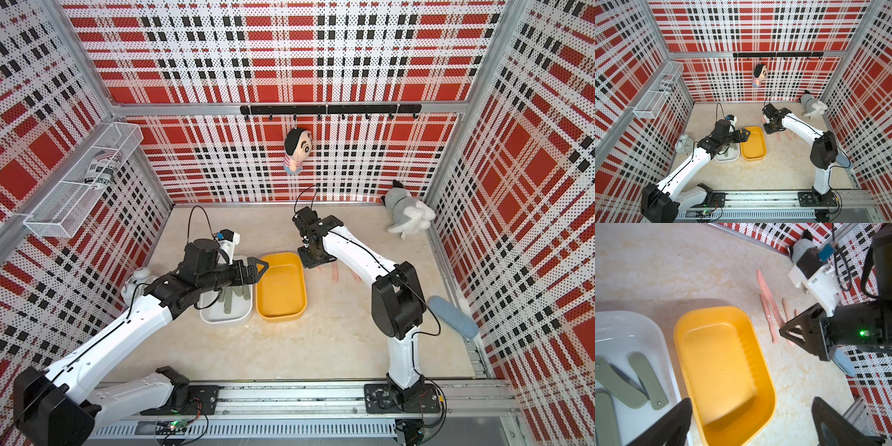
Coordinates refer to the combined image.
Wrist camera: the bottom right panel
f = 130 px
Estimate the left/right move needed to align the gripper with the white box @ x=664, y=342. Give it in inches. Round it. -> 5 in left.
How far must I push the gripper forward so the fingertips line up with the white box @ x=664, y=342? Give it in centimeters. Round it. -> 11 cm.
